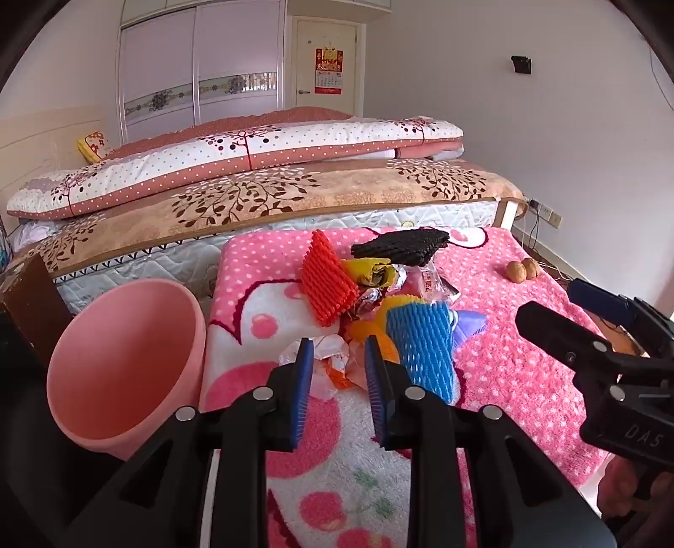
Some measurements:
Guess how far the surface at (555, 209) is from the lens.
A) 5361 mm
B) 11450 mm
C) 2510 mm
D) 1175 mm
D
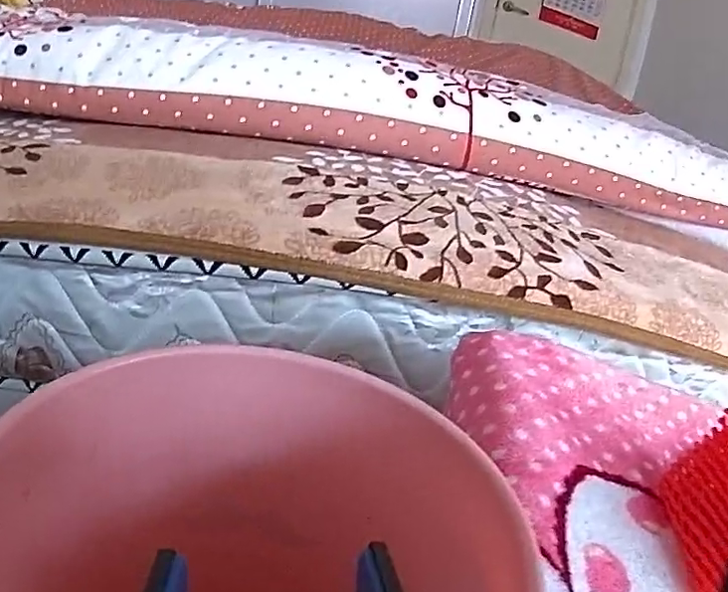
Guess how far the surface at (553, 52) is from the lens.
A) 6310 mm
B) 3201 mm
B
